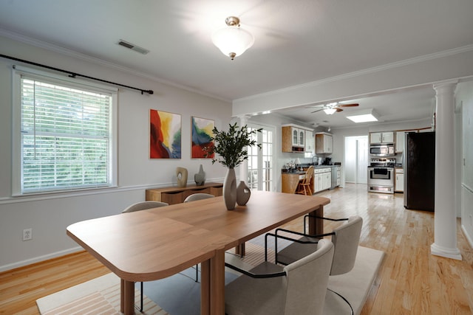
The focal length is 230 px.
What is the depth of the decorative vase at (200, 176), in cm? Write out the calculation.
Opposite edges: (200, 164), (201, 185)
Physical span ≈ 37.0 cm
Span in the image = √((201 − 200)² + (185 − 164)²) = 21 px
Distance from the camera = focal length × physical span / span in the image = 230 × 37.0 / 21 = 405.2 cm
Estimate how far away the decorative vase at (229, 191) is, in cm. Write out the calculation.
Opposite edges: (229, 168), (229, 210)
Physical span ≈ 35.8 cm
Span in the image = 210 − 168 = 42 px
Distance from the camera = focal length × physical span / span in the image = 230 × 35.8 / 42 = 196.0 cm
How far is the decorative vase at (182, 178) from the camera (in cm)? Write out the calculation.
Opposite edges: (181, 167), (181, 187)
Physical span ≈ 34.0 cm
Span in the image = 187 − 167 = 20 px
Distance from the camera = focal length × physical span / span in the image = 230 × 34.0 / 20 = 391.0 cm
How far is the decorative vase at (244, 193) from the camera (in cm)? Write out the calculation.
Opposite edges: (243, 180), (242, 206)
Physical span ≈ 22.9 cm
Span in the image = √((243 − 242)² + (206 − 180)²) = 26 px
Distance from the camera = focal length × physical span / span in the image = 230 × 22.9 / 26 = 202.6 cm
